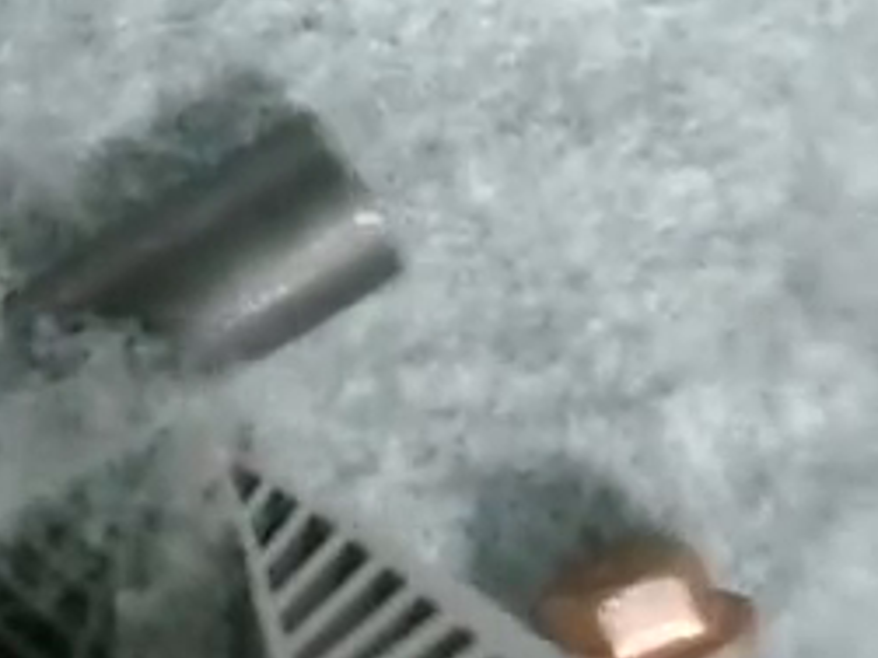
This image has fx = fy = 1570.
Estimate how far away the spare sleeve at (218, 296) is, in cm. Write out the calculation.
Physical size ≈ 1.7 cm
Endpoints: (157, 195), (253, 354)
Apparent size = √((253 - 157)² + (354 - 195)²) = 186 px
Distance from the camera = focal length · physical size / apparent size = 1570 · 1.7 / 186 = 14.3 cm
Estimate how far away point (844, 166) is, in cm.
14.8
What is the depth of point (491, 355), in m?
0.15
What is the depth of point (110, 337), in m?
0.14
